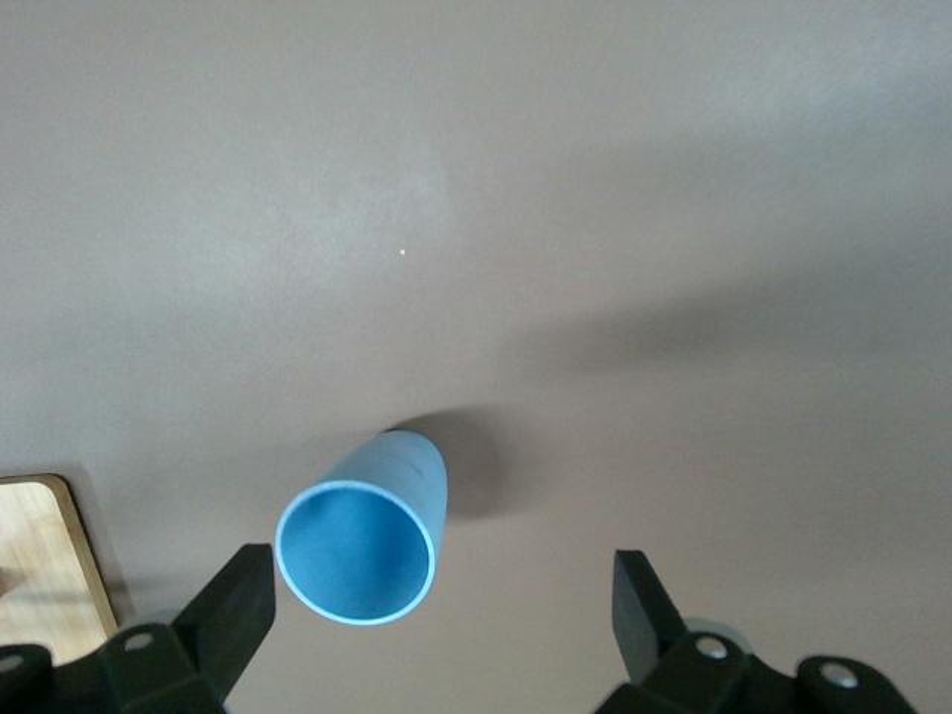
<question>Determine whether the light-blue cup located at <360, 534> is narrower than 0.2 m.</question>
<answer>Yes.</answer>
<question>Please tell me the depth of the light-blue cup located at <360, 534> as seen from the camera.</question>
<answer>35.1 cm.</answer>
